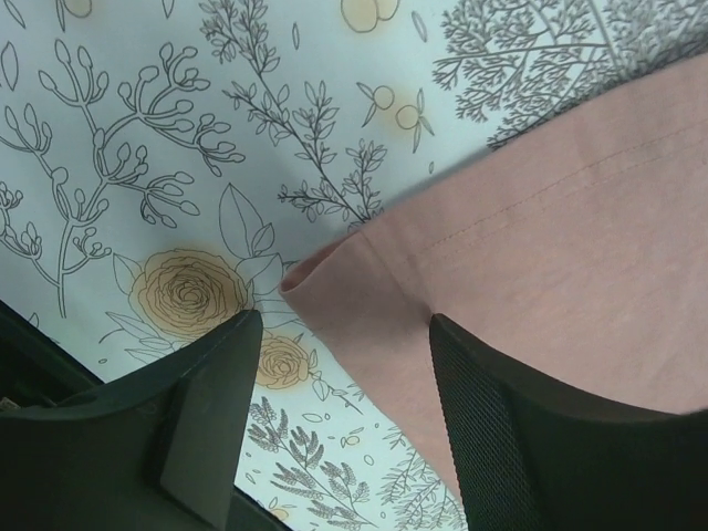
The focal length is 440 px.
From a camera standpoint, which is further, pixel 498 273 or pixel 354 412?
pixel 354 412

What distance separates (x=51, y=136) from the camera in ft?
0.397

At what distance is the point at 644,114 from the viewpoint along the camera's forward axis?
125mm

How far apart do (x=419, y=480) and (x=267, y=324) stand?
119 mm

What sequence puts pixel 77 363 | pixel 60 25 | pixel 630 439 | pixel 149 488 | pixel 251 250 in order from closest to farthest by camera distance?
pixel 630 439, pixel 149 488, pixel 60 25, pixel 251 250, pixel 77 363

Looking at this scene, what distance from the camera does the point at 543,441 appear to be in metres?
0.062

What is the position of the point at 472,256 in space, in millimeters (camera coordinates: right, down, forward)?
(43, -5, 146)

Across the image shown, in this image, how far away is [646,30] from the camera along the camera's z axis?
0.116 metres

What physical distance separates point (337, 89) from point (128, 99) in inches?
2.25

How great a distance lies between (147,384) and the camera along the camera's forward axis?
0.083 meters

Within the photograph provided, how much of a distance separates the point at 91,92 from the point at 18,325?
91 millimetres

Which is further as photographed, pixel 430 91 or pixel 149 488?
pixel 430 91

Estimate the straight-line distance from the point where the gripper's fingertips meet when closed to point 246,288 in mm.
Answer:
35

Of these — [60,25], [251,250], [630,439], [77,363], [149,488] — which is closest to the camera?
[630,439]

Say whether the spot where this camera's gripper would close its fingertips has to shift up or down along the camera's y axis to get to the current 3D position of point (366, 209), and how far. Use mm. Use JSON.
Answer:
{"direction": "up", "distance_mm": 37}

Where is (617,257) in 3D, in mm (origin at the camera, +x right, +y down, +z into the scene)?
(96, -4, 151)

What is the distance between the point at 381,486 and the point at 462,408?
13.8cm

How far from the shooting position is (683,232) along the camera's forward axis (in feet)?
0.484

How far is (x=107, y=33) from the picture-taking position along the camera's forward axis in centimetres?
10.9

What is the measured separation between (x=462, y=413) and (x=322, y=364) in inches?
3.16

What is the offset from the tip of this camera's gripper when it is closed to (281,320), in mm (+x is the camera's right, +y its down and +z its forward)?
(-22, 0, 8)

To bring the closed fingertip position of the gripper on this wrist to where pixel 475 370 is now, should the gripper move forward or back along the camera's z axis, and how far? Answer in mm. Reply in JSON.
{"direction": "back", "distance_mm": 54}

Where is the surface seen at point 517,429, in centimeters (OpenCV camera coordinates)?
(2.8, 2.6, 7.0)

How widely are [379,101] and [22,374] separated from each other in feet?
0.543

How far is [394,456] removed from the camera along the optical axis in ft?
0.660

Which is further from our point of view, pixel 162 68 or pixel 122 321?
pixel 122 321

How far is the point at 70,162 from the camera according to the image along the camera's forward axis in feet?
0.410
